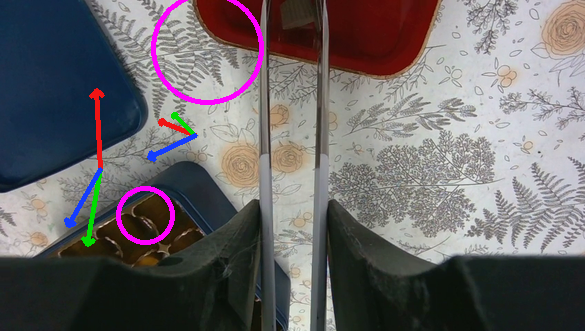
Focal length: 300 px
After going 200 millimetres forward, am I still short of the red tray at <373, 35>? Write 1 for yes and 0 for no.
0
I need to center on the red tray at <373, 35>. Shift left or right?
right
